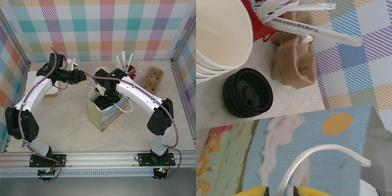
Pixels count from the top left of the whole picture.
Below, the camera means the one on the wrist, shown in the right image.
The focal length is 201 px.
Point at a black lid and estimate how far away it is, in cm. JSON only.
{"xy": [247, 92], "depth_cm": 37.9}
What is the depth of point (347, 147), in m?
0.168
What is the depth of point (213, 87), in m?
0.369
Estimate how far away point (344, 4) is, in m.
0.663
